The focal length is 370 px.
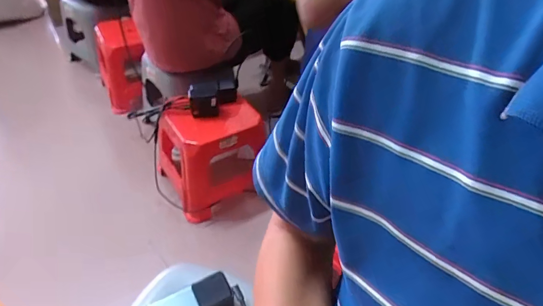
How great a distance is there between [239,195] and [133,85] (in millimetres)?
663

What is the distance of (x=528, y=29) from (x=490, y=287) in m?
0.116

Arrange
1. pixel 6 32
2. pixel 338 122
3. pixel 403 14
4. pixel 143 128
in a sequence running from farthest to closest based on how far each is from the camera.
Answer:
pixel 6 32 → pixel 143 128 → pixel 338 122 → pixel 403 14

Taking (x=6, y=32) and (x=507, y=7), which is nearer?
(x=507, y=7)

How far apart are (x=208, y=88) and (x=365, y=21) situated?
0.868m

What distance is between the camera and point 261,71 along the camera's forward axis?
1647 millimetres

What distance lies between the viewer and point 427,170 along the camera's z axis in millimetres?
188

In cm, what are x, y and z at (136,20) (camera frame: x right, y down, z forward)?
(-40.4, -39.7, 111.4)

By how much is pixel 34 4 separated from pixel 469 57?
222.8 centimetres

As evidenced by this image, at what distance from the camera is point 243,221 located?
3.892 feet

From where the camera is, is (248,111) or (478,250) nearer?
(478,250)

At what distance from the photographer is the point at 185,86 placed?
1.212 m

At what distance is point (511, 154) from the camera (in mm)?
162

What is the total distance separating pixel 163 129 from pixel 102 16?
69.3cm

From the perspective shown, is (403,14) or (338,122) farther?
(338,122)

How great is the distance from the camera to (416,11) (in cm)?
19.2

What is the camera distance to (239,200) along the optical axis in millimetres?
1152

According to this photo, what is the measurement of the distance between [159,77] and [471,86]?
1.082 m

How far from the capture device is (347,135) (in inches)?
8.53

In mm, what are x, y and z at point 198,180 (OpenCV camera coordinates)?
(-204, 78, 1045)

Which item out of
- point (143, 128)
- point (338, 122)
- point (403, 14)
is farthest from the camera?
point (143, 128)

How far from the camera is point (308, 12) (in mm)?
489

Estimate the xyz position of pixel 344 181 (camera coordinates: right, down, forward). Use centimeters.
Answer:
(4.4, 1.7, 22.5)
